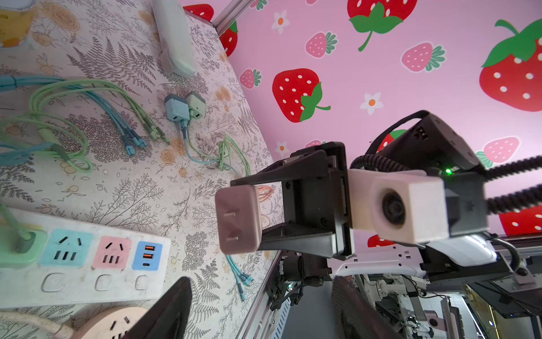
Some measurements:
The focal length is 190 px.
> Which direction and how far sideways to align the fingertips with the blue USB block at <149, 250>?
Roughly 158 mm left for the blue USB block at <149, 250>.
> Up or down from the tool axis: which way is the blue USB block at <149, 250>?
To aim directly at the blue USB block at <149, 250>, the end effector must shift, in its own frame, down.
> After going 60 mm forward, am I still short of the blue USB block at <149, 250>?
yes
